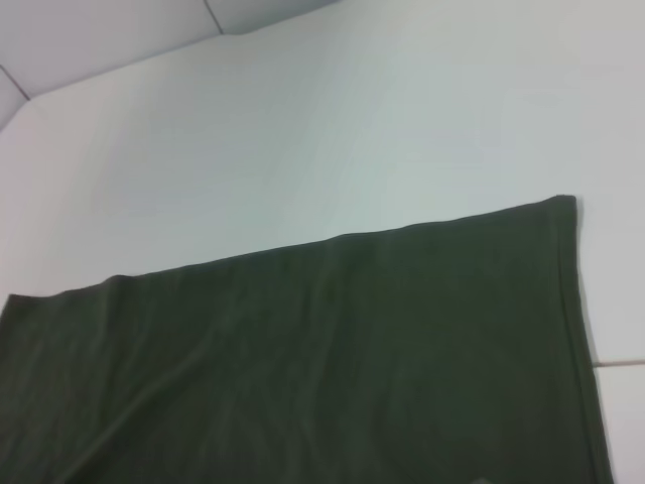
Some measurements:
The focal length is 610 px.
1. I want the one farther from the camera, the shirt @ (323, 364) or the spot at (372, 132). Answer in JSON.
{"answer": "spot at (372, 132)"}
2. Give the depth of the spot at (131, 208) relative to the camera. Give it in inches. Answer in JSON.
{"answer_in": 25.5}
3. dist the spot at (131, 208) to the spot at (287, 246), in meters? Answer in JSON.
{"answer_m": 0.235}
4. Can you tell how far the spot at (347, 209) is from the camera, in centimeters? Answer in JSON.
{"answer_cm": 50.3}
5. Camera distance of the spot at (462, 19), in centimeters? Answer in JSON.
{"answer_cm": 64.6}
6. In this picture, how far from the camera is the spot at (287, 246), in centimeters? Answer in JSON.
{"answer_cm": 49.6}
